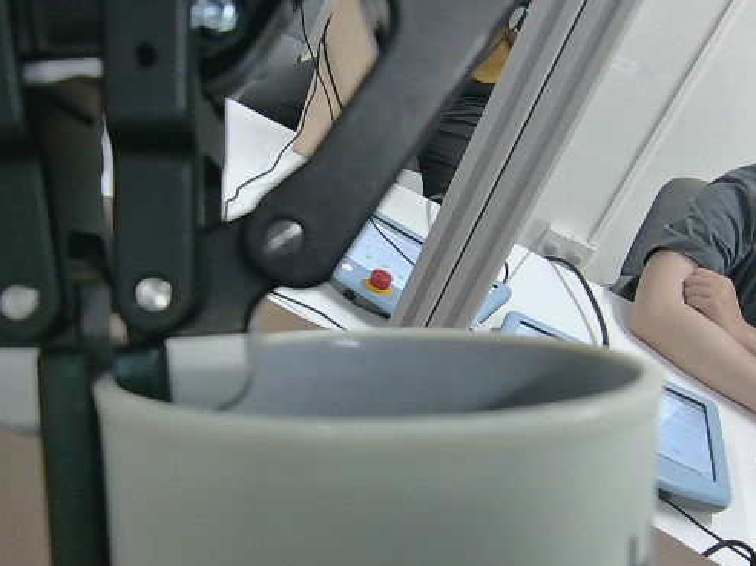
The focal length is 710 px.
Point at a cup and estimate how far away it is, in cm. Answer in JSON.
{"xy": [417, 506], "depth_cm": 9.4}
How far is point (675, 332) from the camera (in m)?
1.061
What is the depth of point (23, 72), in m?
0.105
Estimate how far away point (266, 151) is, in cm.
127.3
